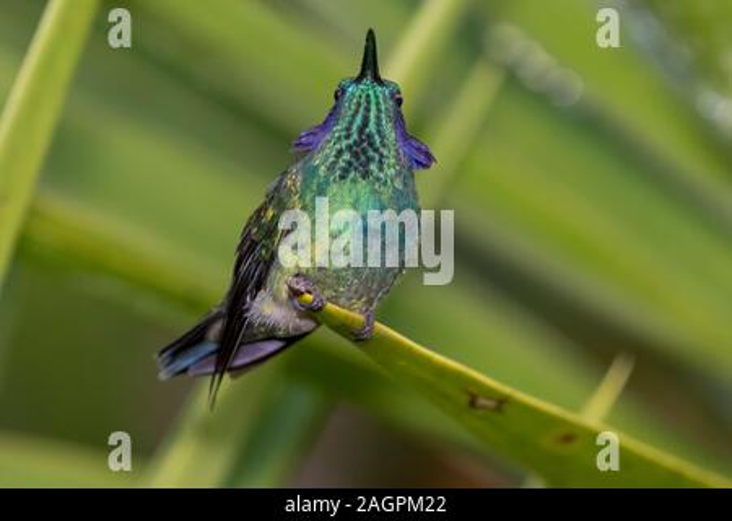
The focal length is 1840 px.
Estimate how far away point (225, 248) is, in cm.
40.0
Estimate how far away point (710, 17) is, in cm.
40.9
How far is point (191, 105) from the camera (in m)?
0.414
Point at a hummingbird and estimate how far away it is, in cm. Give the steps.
Pixel: (321, 170)
Edge pixels: (213, 394), (399, 88)
Size in pixels = √((399 - 213)² + (394 - 88)²) = 358 px
Physical size ≈ 6.6 cm
Depth = focal length · physical size / size in pixels = 1840 · 6.6 / 358 = 33.9 cm
